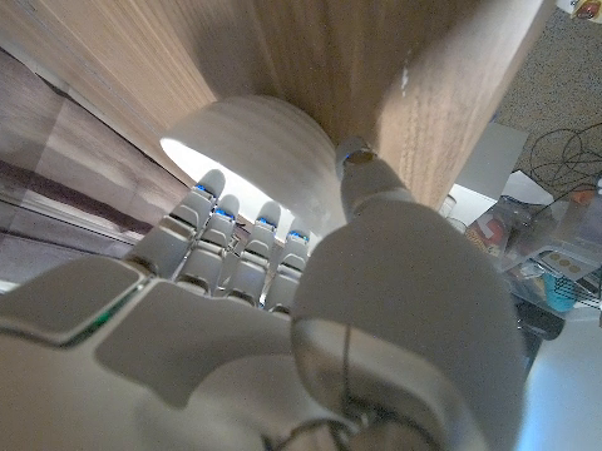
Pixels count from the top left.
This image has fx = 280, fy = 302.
Question: Checking: how far is the spot at pixel column 581, row 290 from the spot at pixel column 8, row 286, in centimetres?
Answer: approx. 201.6 cm

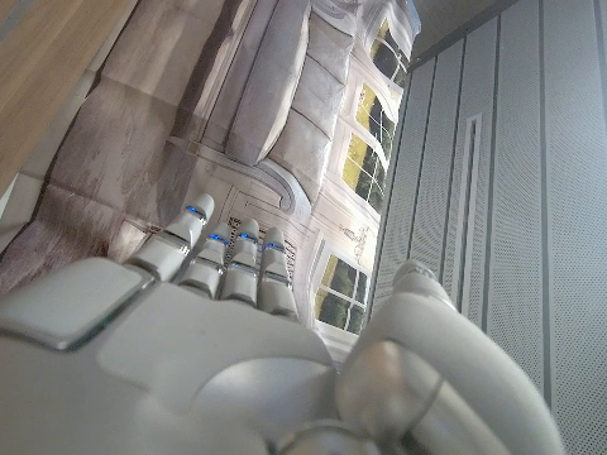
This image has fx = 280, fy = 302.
Question: Checking: how far is the spot at pixel column 546, row 272 from the spot at pixel column 75, row 140, in centimetres?
Answer: approx. 156.0 cm

